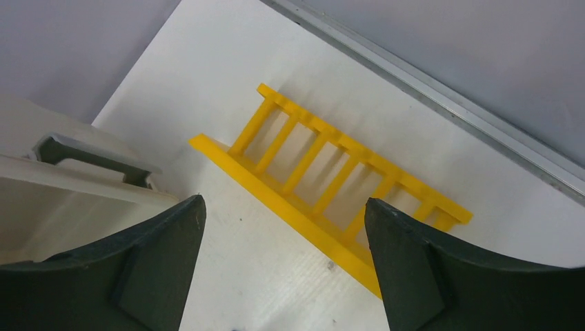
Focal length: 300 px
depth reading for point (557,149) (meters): 0.29
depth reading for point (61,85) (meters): 0.38
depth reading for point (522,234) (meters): 0.25
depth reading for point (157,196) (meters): 0.32
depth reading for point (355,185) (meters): 0.30
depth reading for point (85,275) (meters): 0.06
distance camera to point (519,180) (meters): 0.26
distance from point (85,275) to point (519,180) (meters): 0.31
